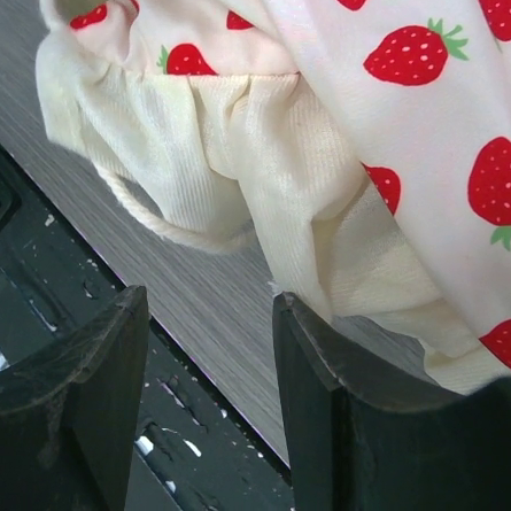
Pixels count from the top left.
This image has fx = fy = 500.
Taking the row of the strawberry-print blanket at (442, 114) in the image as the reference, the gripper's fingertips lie below it.
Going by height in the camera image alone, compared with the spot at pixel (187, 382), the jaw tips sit higher.
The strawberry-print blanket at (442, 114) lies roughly 8.1 cm from the fingertips.
